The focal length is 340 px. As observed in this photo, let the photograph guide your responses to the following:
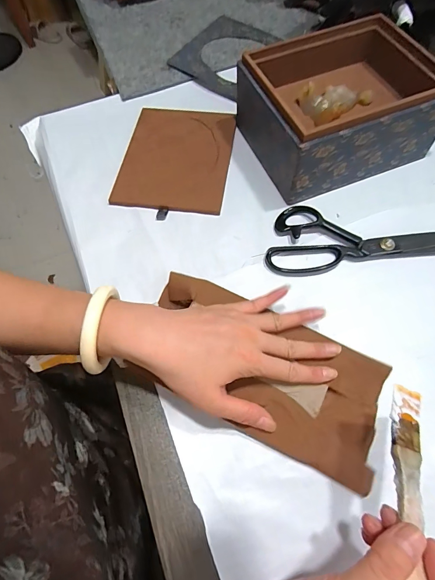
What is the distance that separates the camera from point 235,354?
0.302 m

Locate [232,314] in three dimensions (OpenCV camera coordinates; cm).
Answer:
(1.4, 2.4, 32.9)

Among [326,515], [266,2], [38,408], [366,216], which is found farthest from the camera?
[266,2]

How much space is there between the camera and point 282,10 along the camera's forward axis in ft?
2.172

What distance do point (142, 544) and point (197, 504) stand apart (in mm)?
90

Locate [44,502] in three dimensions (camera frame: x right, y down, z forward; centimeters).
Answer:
(-10.6, 13.0, 20.6)

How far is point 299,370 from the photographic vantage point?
32.3 centimetres

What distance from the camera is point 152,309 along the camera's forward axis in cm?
31.1

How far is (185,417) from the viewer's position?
0.339 meters

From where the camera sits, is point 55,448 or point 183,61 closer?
point 55,448

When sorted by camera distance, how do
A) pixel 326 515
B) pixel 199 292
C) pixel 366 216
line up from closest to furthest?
pixel 326 515
pixel 199 292
pixel 366 216

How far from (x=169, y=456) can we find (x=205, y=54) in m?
0.635

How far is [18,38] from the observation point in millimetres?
1992

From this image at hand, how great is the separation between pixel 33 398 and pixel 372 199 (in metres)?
0.442

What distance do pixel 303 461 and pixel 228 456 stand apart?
7.0 cm

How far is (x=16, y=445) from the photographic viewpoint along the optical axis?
0.680 feet

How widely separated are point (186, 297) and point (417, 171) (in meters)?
0.366

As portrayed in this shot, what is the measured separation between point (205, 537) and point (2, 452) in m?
0.190

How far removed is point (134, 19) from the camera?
2.080 feet

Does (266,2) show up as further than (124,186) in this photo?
Yes

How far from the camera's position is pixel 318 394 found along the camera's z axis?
33.0 centimetres

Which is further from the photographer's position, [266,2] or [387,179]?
[266,2]

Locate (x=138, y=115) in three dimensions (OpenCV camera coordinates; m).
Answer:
(-0.127, -0.280, 0.553)
